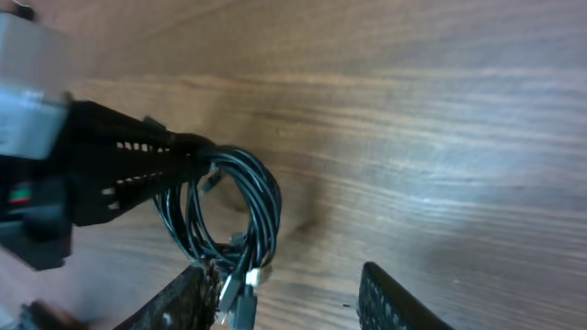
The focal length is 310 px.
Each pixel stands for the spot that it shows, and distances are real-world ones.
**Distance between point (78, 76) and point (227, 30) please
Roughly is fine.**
~32 cm

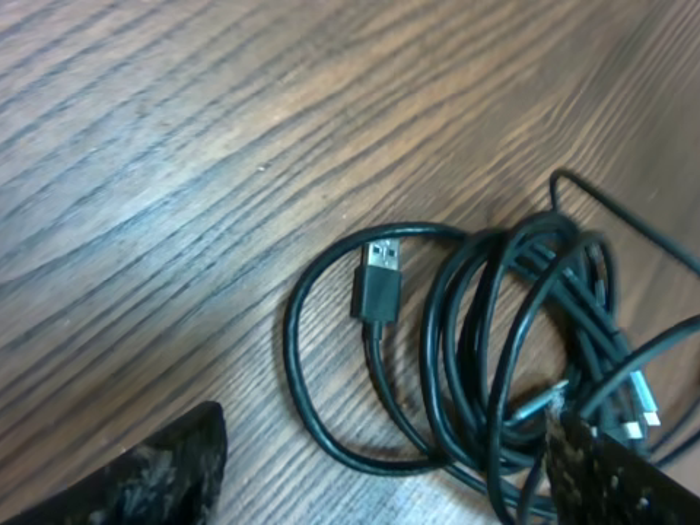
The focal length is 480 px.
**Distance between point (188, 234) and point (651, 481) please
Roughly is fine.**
~13 cm

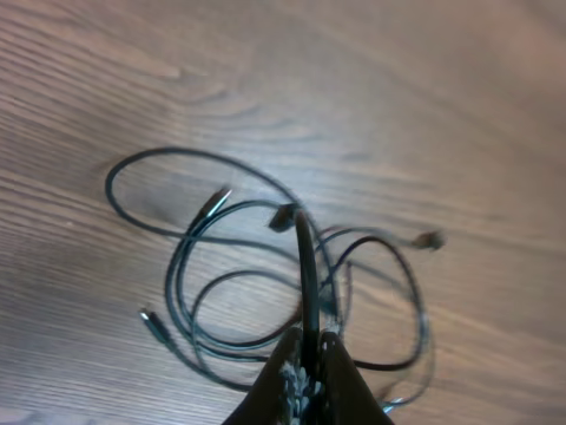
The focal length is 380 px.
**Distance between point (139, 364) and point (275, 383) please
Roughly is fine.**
~29 cm

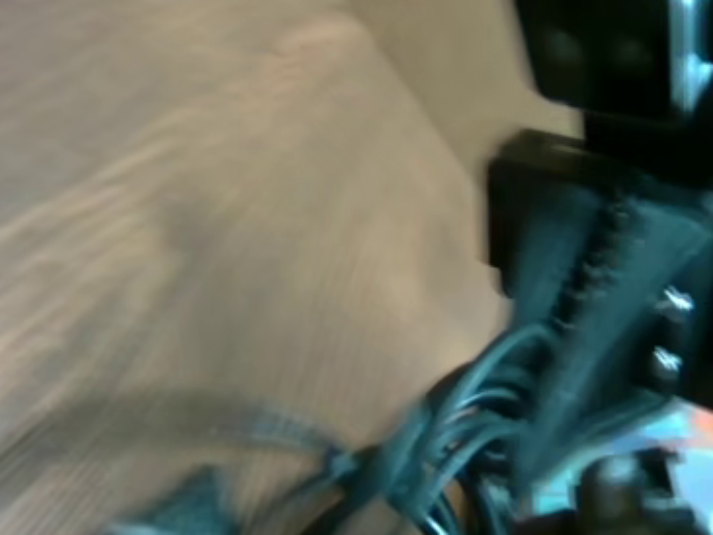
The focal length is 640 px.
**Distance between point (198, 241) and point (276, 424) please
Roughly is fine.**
~13 cm

